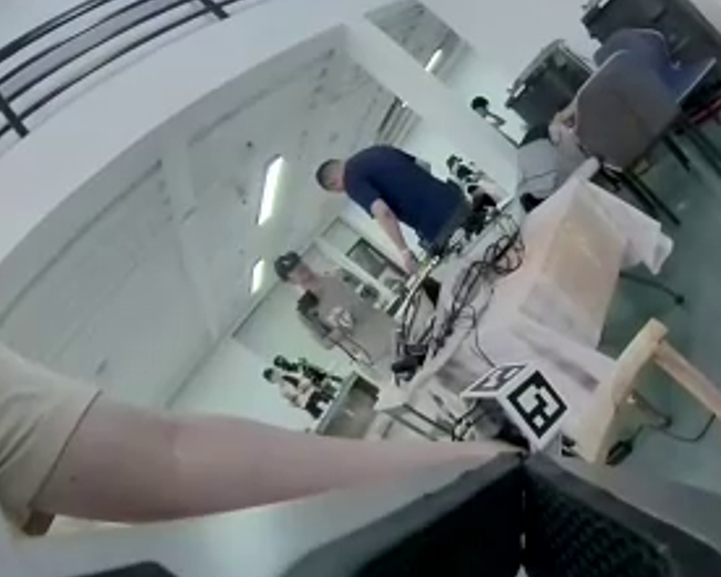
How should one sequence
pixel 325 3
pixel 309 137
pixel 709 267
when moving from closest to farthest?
pixel 709 267 → pixel 325 3 → pixel 309 137

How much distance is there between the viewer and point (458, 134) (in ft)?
9.29

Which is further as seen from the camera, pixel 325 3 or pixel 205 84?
pixel 325 3

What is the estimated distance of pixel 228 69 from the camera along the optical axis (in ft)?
7.72

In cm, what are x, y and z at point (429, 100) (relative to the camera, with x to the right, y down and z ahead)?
(44.8, -142.8, 281.9)

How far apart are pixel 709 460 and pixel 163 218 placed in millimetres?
3727

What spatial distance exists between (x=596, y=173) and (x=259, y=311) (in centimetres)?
479.8

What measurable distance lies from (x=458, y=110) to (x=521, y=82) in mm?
539

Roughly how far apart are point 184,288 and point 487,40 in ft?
12.54

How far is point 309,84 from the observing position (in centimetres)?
368.8

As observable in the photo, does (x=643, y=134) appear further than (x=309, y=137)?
No

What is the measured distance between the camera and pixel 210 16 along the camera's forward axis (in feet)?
8.60

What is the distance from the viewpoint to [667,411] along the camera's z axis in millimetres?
933

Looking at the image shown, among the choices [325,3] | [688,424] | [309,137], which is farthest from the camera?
[309,137]

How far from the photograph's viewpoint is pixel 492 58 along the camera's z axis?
9.883 ft

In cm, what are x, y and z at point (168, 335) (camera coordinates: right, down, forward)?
(-217.1, 52.3, 465.5)

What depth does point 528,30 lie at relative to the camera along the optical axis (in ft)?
8.51

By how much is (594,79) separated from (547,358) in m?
1.10

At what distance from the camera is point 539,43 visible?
102.68 inches

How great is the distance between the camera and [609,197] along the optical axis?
3.467 feet

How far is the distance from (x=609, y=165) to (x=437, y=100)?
176.3cm

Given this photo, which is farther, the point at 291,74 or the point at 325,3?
the point at 291,74

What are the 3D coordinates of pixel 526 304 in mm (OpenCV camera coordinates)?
(374, 41, 855)
